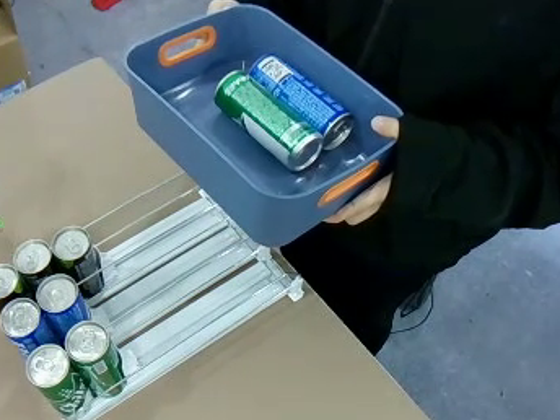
the green can located at [292, 140] grasp width: 1.9 inches
the blue can located at [288, 85] distance from lens: 25.1 inches
